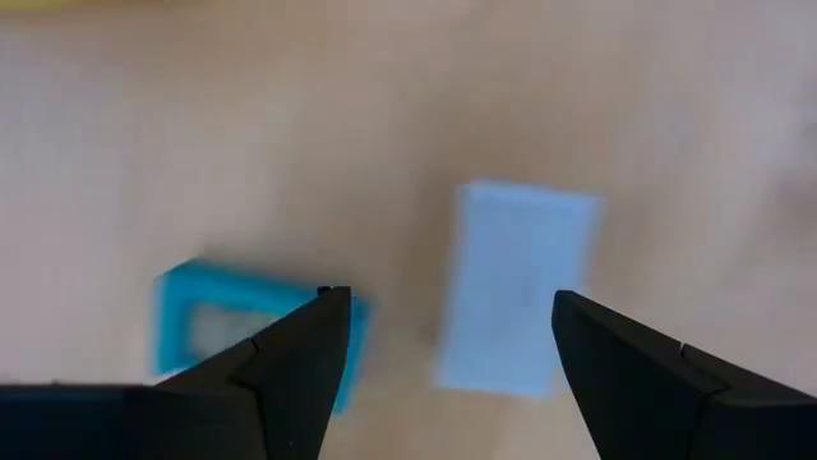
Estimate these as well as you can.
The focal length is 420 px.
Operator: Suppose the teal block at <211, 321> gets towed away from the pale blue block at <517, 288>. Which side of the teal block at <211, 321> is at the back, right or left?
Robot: Right
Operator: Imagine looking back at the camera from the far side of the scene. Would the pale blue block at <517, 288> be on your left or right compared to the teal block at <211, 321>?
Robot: Left
